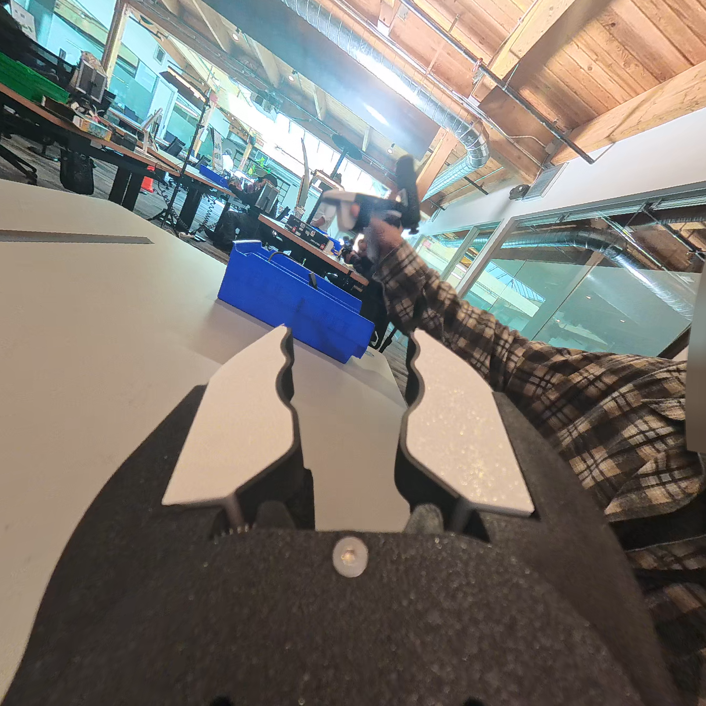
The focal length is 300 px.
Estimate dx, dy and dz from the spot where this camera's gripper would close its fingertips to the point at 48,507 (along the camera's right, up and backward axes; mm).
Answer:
(-154, -89, -7)

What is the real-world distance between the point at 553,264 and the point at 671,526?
15.174ft

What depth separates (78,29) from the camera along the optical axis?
4.552 m

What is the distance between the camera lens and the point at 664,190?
211.6 centimetres

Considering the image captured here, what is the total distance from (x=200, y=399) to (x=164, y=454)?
0.019 meters

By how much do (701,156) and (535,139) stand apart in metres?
2.093

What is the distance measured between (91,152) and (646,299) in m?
4.729

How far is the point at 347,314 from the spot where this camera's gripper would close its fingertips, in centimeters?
39.7

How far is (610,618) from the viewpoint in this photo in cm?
4.7

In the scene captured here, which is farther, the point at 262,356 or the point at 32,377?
the point at 32,377

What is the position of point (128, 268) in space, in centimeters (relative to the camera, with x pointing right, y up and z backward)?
(-32.8, 12.3, -43.3)

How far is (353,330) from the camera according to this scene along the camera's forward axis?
1.818 feet

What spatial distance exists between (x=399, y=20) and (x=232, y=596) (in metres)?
4.876

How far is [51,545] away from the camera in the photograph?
13.9 centimetres

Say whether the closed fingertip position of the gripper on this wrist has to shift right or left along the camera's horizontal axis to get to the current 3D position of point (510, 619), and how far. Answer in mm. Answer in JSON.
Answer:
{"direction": "right", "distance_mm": 24}

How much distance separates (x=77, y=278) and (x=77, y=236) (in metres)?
0.156

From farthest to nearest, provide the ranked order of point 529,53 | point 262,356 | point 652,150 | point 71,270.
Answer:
point 529,53
point 652,150
point 71,270
point 262,356

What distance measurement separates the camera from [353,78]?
11.694 feet

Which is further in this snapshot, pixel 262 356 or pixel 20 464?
pixel 20 464

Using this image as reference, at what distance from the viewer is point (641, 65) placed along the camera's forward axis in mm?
2476

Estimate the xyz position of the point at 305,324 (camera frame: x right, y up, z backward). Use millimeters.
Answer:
(-89, 53, -549)

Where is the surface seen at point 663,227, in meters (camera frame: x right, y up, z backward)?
(3.302, 1.334, -3.146)

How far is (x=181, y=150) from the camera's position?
492.6 cm

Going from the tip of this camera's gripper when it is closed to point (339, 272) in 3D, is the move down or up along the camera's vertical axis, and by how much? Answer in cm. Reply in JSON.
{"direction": "up", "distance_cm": 50.8}

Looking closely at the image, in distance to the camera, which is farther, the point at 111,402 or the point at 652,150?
the point at 652,150

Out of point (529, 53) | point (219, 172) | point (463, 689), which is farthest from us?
point (219, 172)

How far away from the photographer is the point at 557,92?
3.140 meters
